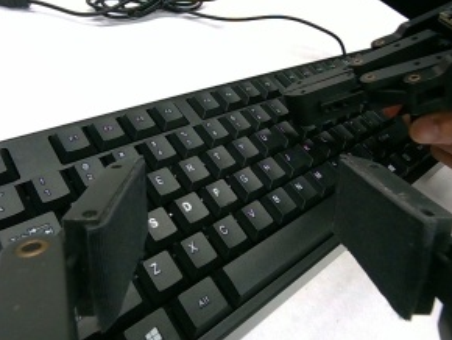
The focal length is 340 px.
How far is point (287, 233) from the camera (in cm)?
16.9
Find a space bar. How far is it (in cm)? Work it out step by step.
Position in the image: (253, 270)
Edges: (272, 236), (291, 265)
Size in the image = √((291 − 272)² + (265 − 236)²) = 35 px
Physical size ≈ 1.6 cm
Distance from the camera = focal length × physical size ÷ size in the image = 340 × 1.6 ÷ 35 = 15.5 cm
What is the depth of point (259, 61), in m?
0.308
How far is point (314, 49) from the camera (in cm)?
36.0
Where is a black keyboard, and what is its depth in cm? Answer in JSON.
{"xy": [240, 177], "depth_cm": 18.0}
